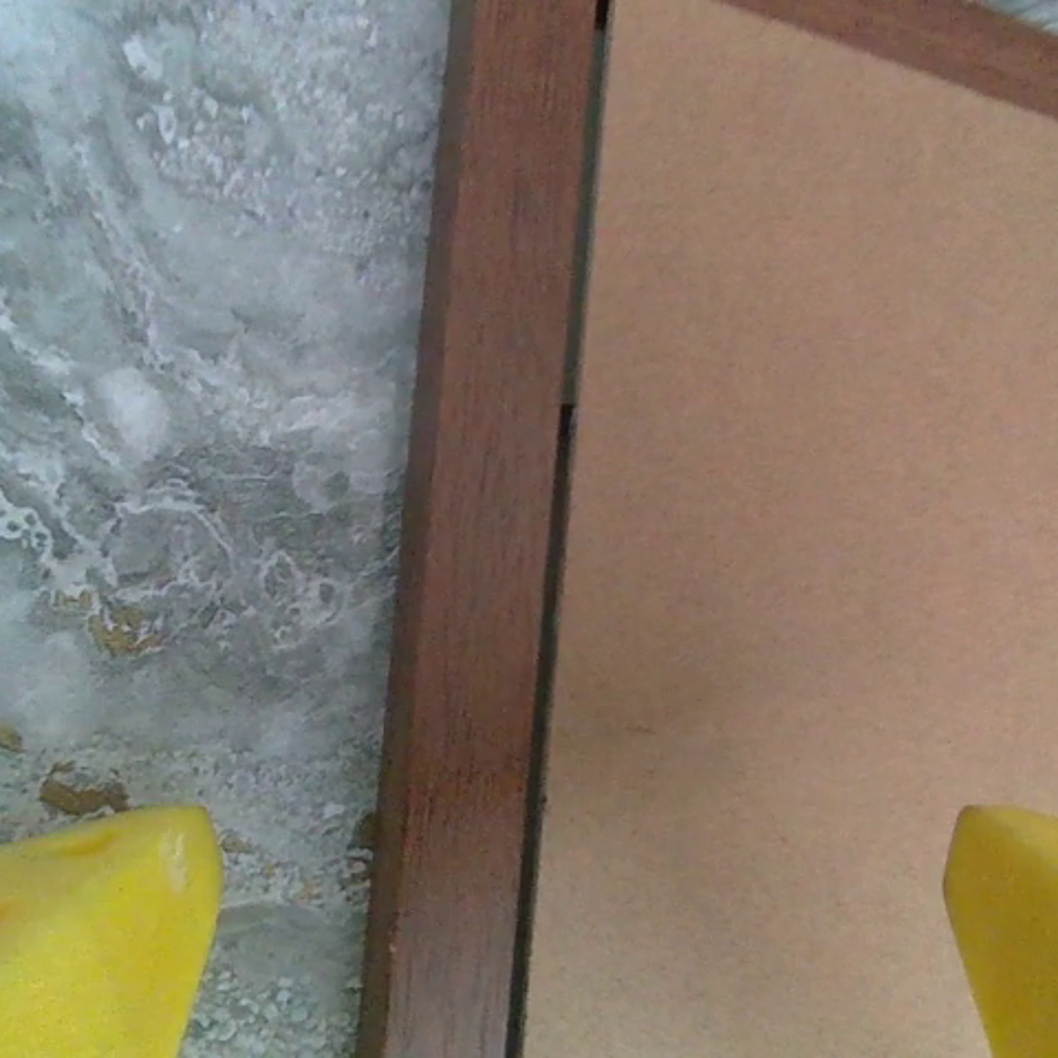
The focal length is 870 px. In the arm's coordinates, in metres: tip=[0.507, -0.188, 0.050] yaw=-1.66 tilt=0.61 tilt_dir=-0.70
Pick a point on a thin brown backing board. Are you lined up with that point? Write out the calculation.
Thin brown backing board: pixel (915, 549)
Spot straight below the gripper: (531, 813)
Error right in the image ≈ 0.065 m
Error up in the image ≈ 0.034 m
Image right, in the arm's axes = (cos(yaw), sin(yaw)) = (cos(-1.66), sin(-1.66)) = (-0.089, -0.996)
Image up, in the arm's axes = (-sin(yaw), cos(yaw)) = (0.996, -0.089)
Move = error right * image right + error up * image up = 0.065 * (-0.089, -0.996) + 0.034 * (0.996, -0.089) = (0.028, -0.068) m
Target = tip + move = (0.507, -0.188) + (0.028, -0.068) = (0.535, -0.256) m
Distance to move = sqrt(0.028^2 + (-0.068)^2) = 0.074 m
Lined up (within 0.02 m)? 0.074 >= 0.02, so no
